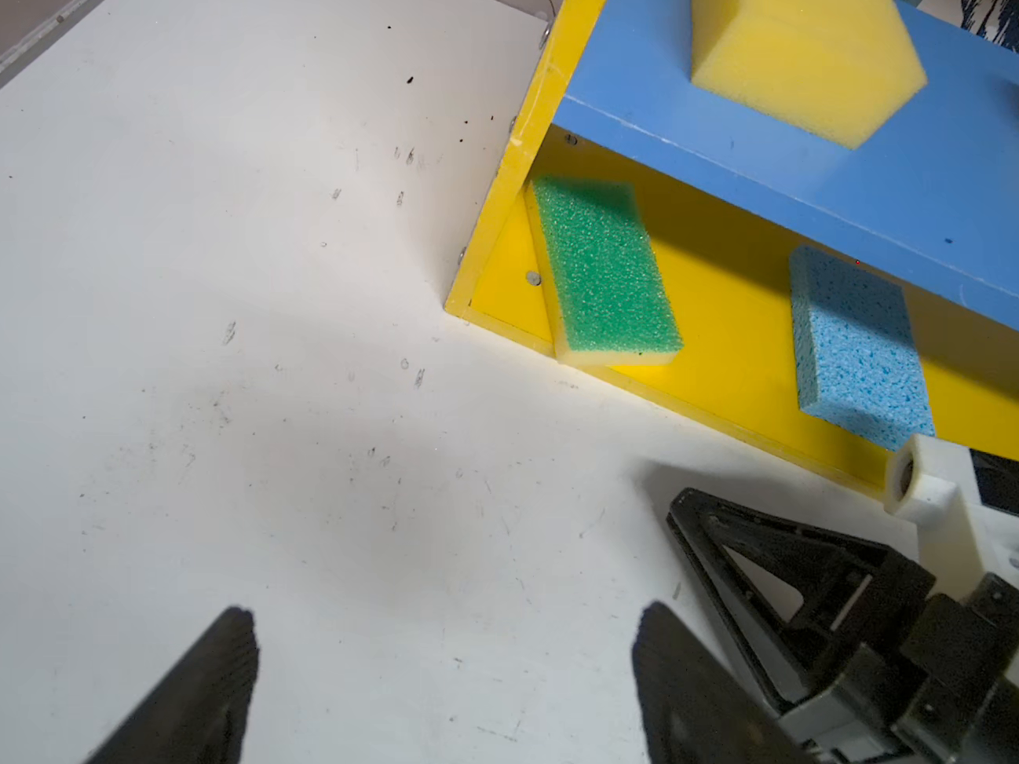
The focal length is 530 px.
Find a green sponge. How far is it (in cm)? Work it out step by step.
Pixel: (602, 265)
Opposite edges: (585, 179), (622, 365)
Size in pixels = sqrt((622 - 585)^2 + (365 - 179)^2) = 190 px
True size ≈ 11.5 cm
Distance from the camera = focal length * true size / size in pixels = 530 * 11.5 / 190 = 32.1 cm
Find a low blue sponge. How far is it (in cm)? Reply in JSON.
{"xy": [856, 338], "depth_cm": 32.9}
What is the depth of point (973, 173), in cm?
22.1
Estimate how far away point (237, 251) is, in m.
0.29
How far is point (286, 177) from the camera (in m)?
0.33
